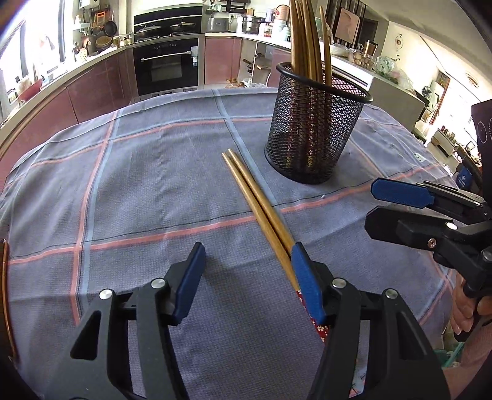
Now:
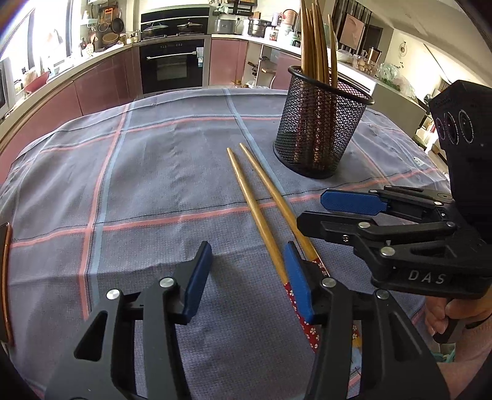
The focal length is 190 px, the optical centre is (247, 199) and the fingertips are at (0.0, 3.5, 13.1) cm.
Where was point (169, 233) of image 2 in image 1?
[154, 251]
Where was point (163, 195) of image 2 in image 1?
[148, 210]
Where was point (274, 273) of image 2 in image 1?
[264, 292]
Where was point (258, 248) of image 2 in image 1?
[247, 266]
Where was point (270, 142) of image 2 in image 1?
[262, 145]
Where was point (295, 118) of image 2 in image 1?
[286, 120]
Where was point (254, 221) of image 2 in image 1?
[243, 235]
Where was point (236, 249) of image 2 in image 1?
[223, 267]
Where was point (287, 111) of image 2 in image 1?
[277, 112]
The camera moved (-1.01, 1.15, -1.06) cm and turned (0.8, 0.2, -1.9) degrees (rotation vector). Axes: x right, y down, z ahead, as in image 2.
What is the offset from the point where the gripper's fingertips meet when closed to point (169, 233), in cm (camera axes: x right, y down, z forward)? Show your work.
Same point in image 1: (154, 251)
Lens distortion: too large to triangulate
Depth ≈ 12.8 cm
Right of the camera ≈ -5.7 cm
Down from the camera ≈ 2.5 cm
Offset = (right, down, depth) − fingertips = (-5.7, 2.5, 12.8) − (0.0, 3.5, 13.1) = (-5.7, -1.0, -0.3) cm
Between the fingers? no
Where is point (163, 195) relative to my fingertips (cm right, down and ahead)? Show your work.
Same point in image 1: (148, 210)
Lens distortion: too large to triangulate
Depth ≈ 14.8 cm
Right of the camera ≈ -7.0 cm
Down from the camera ≈ -0.3 cm
Offset = (right, down, depth) − fingertips = (-7.0, -0.3, 14.8) − (0.0, 3.5, 13.1) = (-7.0, -3.8, 1.7) cm
Between the fingers? no
